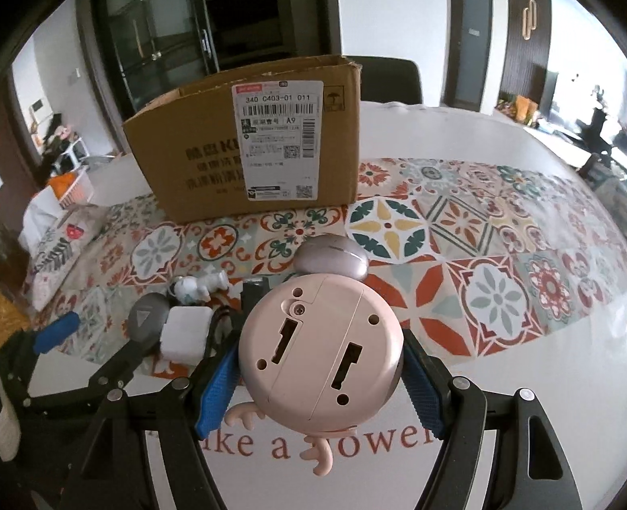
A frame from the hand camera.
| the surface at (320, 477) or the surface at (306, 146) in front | The surface at (320, 477) |
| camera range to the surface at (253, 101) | 174 mm |
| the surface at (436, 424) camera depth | 60 mm |
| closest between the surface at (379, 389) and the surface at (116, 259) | The surface at (379, 389) |
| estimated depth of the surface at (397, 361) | 87 mm |
